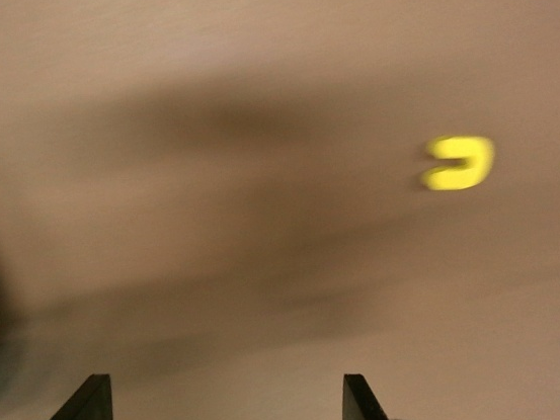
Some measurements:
Which horizontal and vertical shift centers the end effector on the yellow arch letter? Reply in plain English. Answer: 10.8 centimeters to the right and 9.8 centimeters up, roughly.
How deep is the yellow arch letter relative to the fingertips, in the gripper's pointing direction? Reply in plain English. Answer: 1.8 centimeters.
